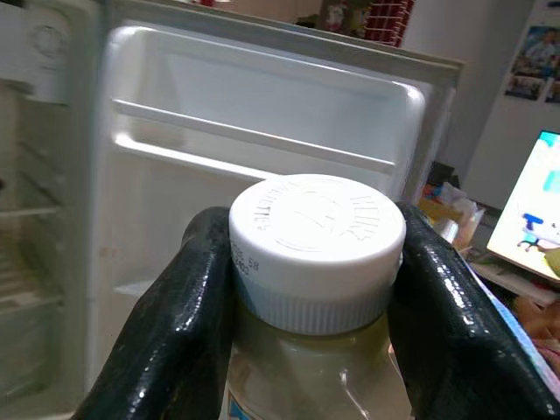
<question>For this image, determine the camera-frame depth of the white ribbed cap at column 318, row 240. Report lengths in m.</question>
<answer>0.066 metres</answer>
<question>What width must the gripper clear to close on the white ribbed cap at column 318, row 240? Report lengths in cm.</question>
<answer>3.3 centimetres</answer>
